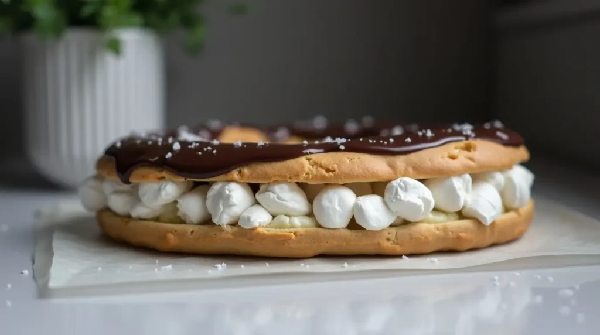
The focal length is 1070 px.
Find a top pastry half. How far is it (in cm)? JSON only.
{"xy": [313, 153], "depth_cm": 38.9}
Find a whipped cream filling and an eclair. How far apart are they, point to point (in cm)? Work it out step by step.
Whipped cream filling: at (316, 201), depth ~ 38.8 cm
Eclair: at (313, 188), depth ~ 39.6 cm
Offset in the image plane ~ 0.4 cm
Depth offset = 39.6 - 38.8 = 0.8 cm
Straight-line distance = sqrt(offset in the image plane**2 + depth offset**2) = sqrt(0.4**2 + 0.8**2) = 0.9 cm
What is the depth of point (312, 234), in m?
0.39
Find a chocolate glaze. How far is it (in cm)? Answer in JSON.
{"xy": [243, 154], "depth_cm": 39.0}
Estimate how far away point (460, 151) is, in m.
0.40
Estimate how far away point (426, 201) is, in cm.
38.8
